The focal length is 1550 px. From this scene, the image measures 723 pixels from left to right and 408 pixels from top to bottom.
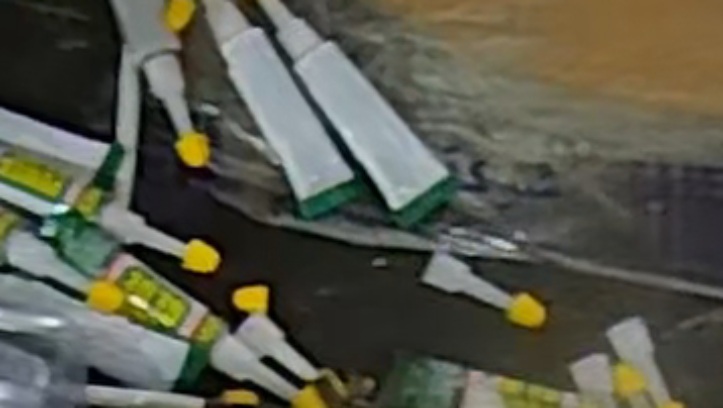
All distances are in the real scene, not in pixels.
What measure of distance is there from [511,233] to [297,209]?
0.057 metres

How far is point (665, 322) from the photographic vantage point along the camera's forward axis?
40.6 cm

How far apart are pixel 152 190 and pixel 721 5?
0.169 meters

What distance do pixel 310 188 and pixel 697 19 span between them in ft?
0.401

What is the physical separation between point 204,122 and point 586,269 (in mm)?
109

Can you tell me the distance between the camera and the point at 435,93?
43.2 cm

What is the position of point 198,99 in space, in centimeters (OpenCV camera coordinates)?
(-4.4, -2.9, 42.4)

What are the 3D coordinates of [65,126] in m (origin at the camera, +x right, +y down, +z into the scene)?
(-0.080, -0.021, 0.417)

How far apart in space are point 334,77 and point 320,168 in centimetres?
2.7

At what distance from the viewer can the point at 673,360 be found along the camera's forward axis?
0.400 metres

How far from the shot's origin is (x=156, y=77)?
1.395 feet

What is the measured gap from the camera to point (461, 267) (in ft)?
1.331

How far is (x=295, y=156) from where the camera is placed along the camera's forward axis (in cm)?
41.1

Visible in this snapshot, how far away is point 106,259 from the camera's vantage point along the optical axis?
38.9 centimetres

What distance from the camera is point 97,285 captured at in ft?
1.257

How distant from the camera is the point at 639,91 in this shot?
0.436 meters

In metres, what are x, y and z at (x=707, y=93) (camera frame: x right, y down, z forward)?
(0.095, -0.030, 0.437)

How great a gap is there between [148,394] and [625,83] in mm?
160
